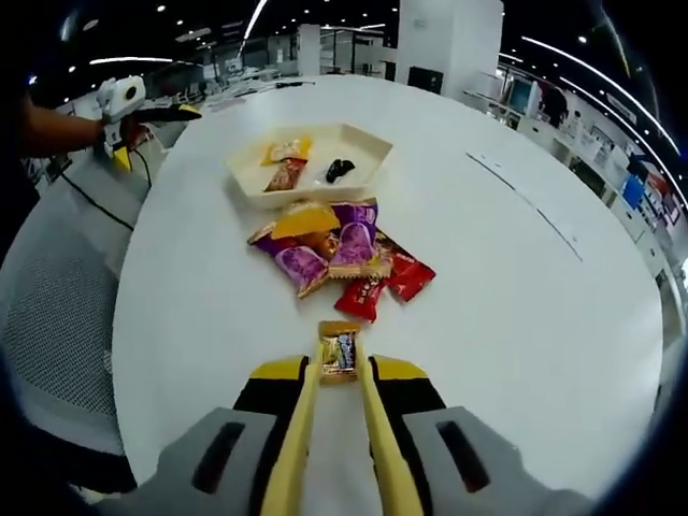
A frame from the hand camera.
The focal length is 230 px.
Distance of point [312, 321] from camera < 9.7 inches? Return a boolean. True
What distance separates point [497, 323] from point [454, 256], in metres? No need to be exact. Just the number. 0.07
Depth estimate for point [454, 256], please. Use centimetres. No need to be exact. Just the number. 19
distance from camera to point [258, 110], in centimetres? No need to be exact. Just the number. 56
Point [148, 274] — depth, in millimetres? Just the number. 179
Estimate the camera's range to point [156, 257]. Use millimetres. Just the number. 194
